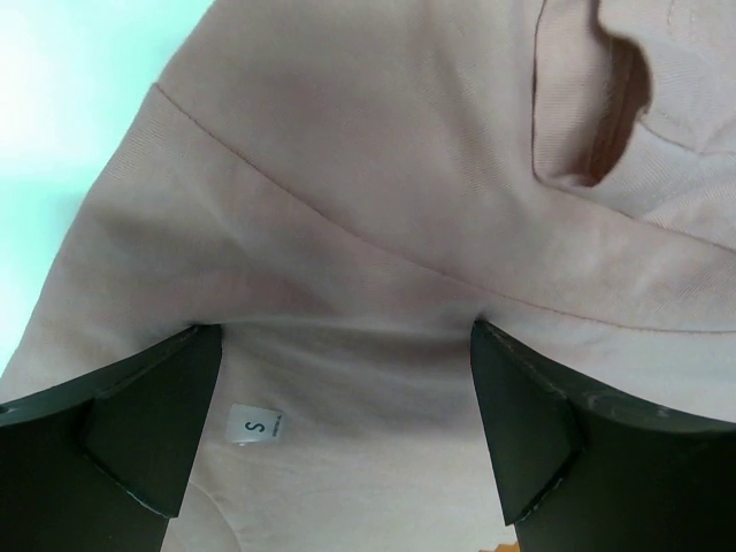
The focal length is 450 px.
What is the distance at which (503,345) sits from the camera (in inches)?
4.62

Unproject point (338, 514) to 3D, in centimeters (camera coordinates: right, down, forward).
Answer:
(-0.9, 9.8, 18.7)

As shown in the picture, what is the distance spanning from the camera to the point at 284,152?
122 millimetres

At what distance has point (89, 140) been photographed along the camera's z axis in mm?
120

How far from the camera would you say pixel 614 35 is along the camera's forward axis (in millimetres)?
111

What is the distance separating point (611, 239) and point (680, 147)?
0.03 meters

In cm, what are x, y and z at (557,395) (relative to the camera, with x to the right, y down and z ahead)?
(3.8, 2.2, 8.5)

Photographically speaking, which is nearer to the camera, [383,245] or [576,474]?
[576,474]

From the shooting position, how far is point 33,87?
0.373 feet

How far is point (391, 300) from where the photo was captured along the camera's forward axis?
0.14 meters

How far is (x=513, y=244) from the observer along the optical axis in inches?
5.26

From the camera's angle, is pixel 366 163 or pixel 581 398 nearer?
pixel 581 398

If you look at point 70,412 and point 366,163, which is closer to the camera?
point 70,412

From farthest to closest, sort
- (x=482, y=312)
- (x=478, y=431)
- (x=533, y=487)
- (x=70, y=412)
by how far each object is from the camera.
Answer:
(x=478, y=431), (x=482, y=312), (x=533, y=487), (x=70, y=412)

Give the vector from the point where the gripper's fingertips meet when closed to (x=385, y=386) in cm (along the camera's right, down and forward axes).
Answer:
(1.4, 2.0, 0.6)

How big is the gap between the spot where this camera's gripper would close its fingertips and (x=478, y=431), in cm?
6.7

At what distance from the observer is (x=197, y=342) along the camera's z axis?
0.13 metres

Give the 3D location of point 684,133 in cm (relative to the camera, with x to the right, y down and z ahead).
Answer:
(8.6, -3.9, 11.8)

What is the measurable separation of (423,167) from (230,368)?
3.60 inches

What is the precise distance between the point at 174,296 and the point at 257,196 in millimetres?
40

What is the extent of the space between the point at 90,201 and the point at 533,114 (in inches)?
4.86

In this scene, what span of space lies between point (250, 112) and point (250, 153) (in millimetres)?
11

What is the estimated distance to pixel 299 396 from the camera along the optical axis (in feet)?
0.52

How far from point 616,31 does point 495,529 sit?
0.19 m

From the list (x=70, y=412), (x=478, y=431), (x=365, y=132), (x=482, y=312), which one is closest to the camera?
(x=70, y=412)

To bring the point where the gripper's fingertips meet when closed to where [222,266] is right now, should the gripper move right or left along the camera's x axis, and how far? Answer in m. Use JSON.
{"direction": "left", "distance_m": 0.035}

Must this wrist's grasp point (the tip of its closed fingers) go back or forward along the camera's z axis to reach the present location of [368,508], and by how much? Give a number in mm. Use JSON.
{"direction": "forward", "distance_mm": 37}
